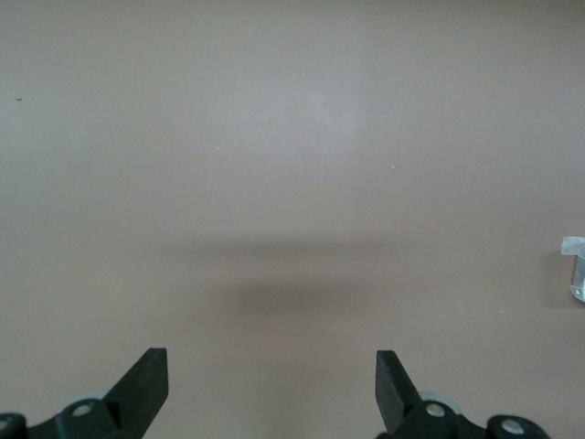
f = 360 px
Along the camera's viewing axis, the surface at <381, 363> is 5.7 in out.
The surface at <431, 382> has a depth from the camera of 24.1 in.
The estimated depth of the surface at <557, 404> from the camera is 24.4 in.
The distance from the camera to the surface at <333, 140> is 21.7 in.
The distance separating the surface at <557, 404> and the surface at <356, 199> is roughly 20.1 in.
The surface at <50, 13> sits 20.7 in from the camera.
